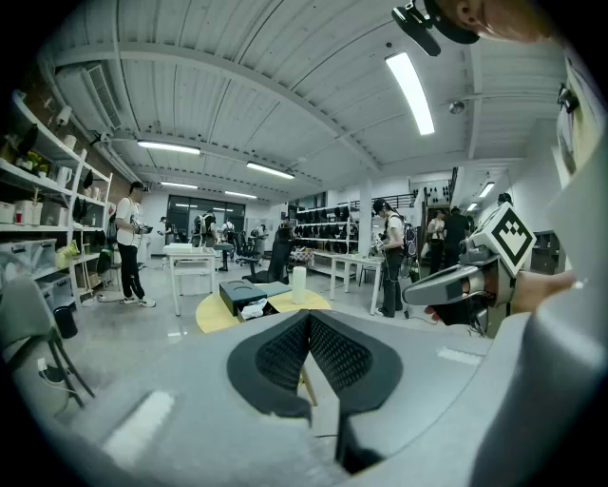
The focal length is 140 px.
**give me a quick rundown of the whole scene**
It's a wide fisheye view of a bright workshop-style room with long ceiling lights, several tables and shelving along the left wall. A number of people are standing around the room, some near the tables. A gripper with dark textured jaws fills the foreground.

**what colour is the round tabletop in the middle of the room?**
The round tabletop is yellow.

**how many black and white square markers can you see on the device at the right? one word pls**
One

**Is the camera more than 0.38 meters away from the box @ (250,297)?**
yes

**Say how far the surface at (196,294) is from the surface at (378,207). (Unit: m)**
3.15

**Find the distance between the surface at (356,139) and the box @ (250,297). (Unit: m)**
3.03

